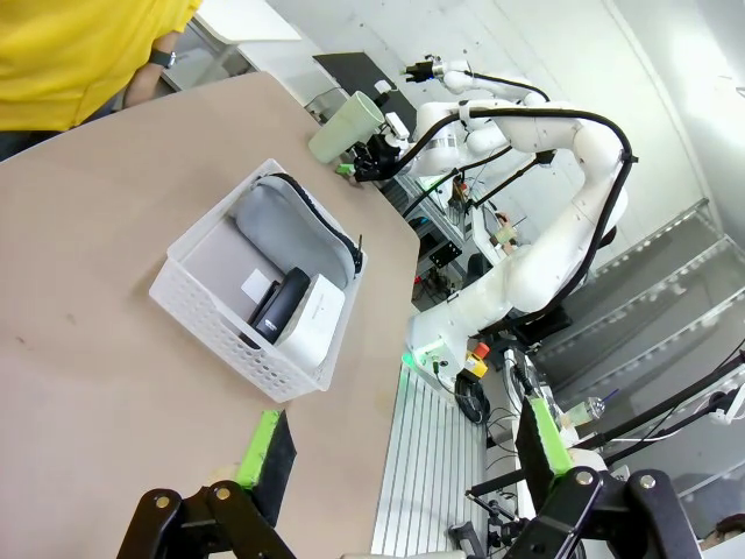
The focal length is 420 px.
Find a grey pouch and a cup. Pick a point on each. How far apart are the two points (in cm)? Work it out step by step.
Grey pouch: at (281, 218), depth ≈ 54.8 cm
Cup: at (357, 119), depth ≈ 81.0 cm
Difference across the image ≈ 26.3 cm
Depth difference = 81.0 - 54.8 = 26.2 cm
Straight-line distance = sqrt(difference across the image^2 + depth difference^2) = sqrt(26.3^2 + 26.2^2) = 37.1 cm
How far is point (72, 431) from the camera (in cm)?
26.8
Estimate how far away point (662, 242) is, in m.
2.63
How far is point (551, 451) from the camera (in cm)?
10.3
